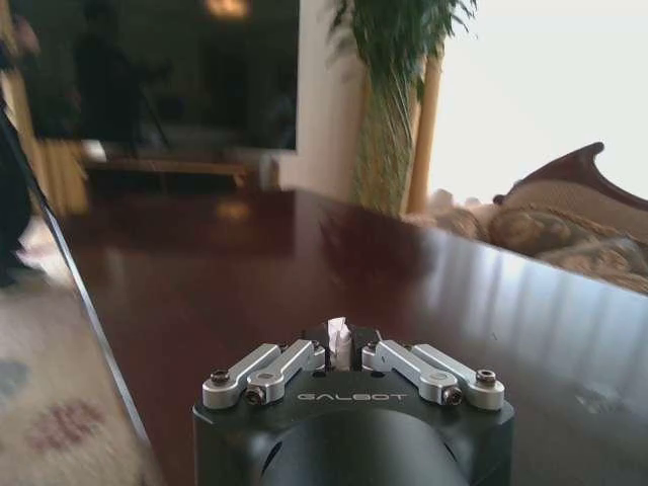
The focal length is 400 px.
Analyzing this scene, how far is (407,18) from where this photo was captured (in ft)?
5.684

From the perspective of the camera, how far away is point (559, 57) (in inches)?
77.23

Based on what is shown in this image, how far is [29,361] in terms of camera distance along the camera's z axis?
146.5cm

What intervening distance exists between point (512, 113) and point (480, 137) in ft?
0.740

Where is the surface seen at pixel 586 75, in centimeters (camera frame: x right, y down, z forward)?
(128.2, -81.9, 188.5)

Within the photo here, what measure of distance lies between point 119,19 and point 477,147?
7.008ft

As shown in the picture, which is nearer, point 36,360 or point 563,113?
point 36,360

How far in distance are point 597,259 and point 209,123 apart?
2.019 m

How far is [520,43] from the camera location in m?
2.096

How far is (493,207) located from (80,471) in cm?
169.3

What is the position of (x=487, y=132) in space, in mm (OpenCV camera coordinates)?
(990, -671, 2328)

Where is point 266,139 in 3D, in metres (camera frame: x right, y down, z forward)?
(-0.314, -0.634, 2.357)

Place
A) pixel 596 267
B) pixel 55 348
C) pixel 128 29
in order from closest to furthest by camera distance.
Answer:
pixel 596 267, pixel 55 348, pixel 128 29

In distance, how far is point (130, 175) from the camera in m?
2.333

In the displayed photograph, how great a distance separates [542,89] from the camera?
80.64 inches

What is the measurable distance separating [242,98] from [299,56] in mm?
398

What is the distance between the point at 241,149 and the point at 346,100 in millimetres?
897

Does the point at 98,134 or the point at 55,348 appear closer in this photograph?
the point at 55,348

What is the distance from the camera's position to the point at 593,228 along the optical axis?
130.5cm

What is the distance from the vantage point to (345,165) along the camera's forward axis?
2981 mm

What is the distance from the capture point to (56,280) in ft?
6.835

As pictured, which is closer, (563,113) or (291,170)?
(563,113)

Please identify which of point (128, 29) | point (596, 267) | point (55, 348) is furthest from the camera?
point (128, 29)
